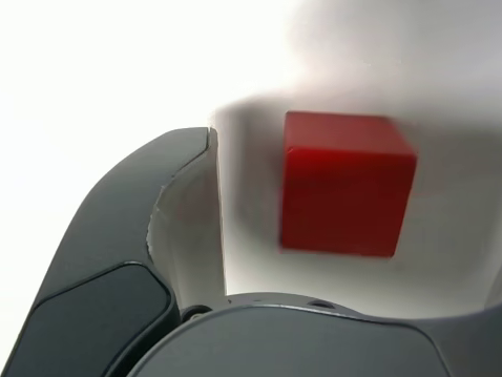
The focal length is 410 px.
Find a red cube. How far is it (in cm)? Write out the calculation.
Position in the image: (346, 183)
Edge pixels: (282, 181), (410, 188)
Size in the image = sqrt((410 - 282)^2 + (188 - 181)^2) = 128 px
Real size ≈ 3.9 cm
Depth = focal length * real size / size in the image = 410 * 3.9 / 128 = 12.5 cm
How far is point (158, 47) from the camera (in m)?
0.163
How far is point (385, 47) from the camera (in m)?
0.149
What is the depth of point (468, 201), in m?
0.169
